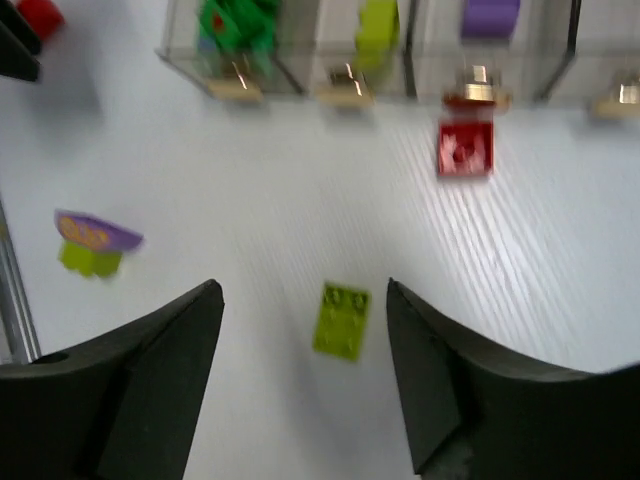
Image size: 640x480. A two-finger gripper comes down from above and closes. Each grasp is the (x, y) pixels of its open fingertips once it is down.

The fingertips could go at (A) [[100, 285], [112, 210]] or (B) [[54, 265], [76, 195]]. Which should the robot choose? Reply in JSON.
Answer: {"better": "A", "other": "slips"}

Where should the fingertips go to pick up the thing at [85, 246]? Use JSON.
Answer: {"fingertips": [[92, 283], [115, 210]]}

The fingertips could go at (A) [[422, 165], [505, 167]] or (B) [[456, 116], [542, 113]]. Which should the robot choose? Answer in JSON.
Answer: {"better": "A", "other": "finger_hits_object"}

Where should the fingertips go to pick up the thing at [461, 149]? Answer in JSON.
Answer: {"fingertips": [[417, 152], [511, 161]]}

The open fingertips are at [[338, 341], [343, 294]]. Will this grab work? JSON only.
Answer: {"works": false, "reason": "too_narrow"}

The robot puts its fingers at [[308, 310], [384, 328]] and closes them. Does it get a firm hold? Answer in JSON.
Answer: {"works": true}

